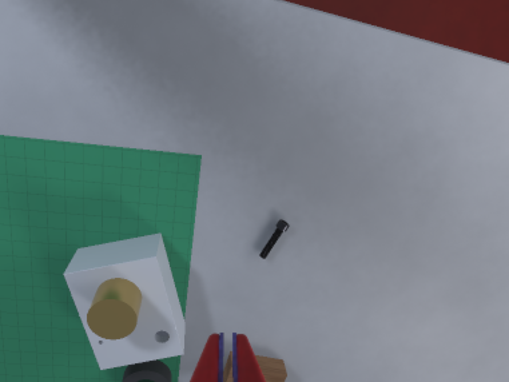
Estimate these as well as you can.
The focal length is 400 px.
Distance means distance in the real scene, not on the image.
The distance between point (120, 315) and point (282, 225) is 6.9 inches.
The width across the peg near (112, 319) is 1.7 inches.
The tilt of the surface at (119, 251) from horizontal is 90°.
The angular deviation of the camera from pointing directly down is 22°.
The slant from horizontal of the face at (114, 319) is 0°.
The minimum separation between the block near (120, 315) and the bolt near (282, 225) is 3.8 inches.
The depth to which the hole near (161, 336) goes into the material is 0.4 inches.
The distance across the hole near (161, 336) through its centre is 0.6 inches.
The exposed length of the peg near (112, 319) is 1.3 inches.
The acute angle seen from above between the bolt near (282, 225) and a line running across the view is 59°.
